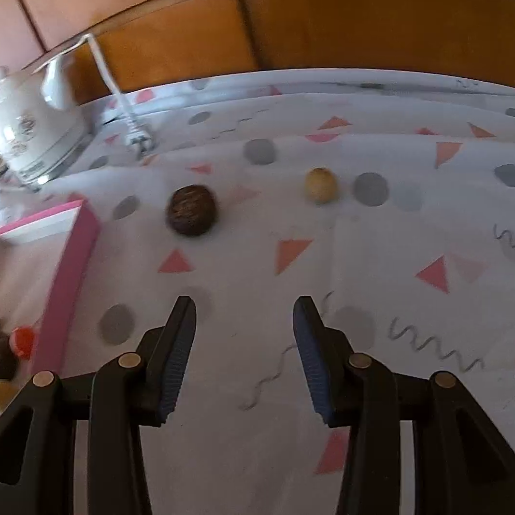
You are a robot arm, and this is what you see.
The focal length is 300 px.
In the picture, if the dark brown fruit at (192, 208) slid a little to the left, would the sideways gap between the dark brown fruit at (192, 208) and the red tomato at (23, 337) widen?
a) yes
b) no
b)
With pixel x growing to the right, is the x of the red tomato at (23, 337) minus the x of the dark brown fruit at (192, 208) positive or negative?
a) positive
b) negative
b)
